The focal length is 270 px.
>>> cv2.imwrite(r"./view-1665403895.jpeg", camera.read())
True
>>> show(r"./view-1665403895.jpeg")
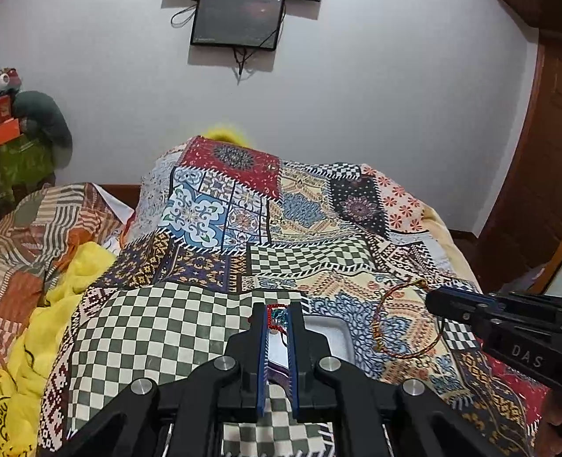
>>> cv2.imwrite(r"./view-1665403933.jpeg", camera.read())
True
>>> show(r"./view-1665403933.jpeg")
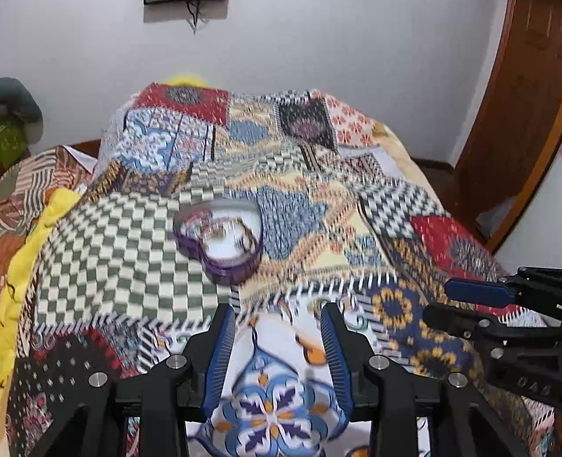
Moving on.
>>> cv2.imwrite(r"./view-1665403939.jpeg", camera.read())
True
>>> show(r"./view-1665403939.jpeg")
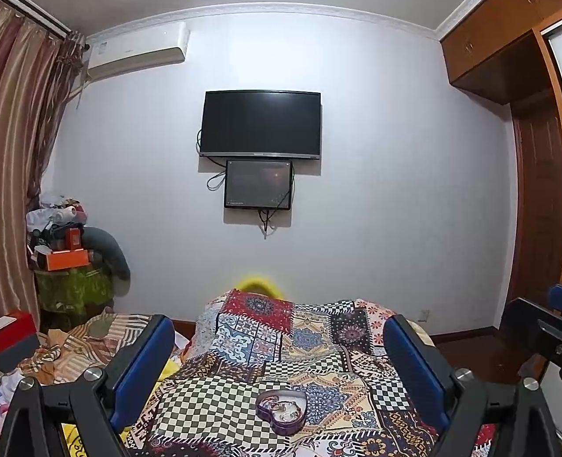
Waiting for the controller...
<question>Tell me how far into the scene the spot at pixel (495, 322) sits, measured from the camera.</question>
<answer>175 centimetres</answer>
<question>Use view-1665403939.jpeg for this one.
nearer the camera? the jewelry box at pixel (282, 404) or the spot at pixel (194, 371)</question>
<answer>the jewelry box at pixel (282, 404)</answer>
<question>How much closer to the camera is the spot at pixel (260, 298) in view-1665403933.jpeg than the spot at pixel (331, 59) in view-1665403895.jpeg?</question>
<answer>93 centimetres</answer>
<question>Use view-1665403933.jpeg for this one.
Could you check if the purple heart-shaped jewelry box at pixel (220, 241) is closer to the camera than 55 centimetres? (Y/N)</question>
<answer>Y</answer>
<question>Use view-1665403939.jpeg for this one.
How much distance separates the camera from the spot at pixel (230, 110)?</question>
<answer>155 centimetres</answer>
